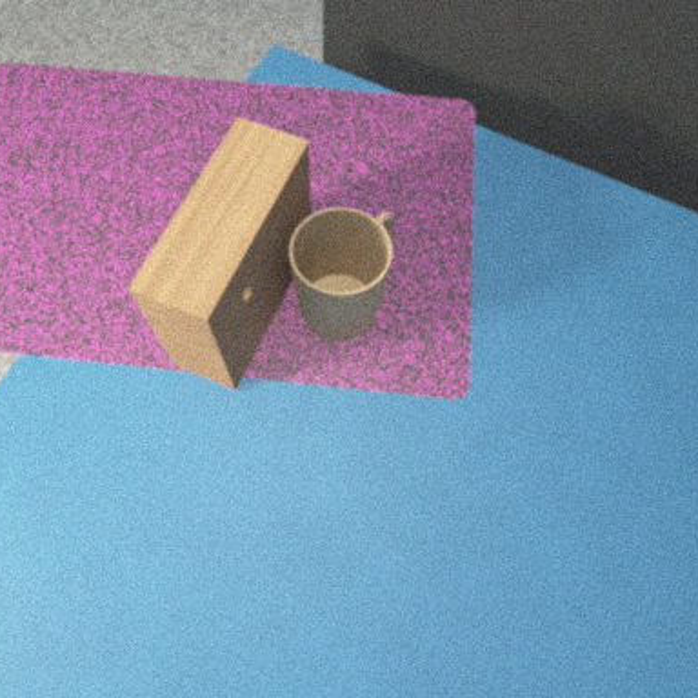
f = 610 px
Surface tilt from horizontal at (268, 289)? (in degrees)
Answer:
About 90 degrees
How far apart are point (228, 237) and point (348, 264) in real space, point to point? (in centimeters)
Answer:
About 18 cm
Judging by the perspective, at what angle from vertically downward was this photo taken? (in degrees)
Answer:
About 24 degrees
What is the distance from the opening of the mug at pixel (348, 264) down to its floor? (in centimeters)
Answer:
About 11 cm
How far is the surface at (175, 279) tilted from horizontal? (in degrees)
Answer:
About 0 degrees
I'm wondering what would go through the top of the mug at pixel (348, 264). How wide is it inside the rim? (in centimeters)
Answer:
About 9 cm
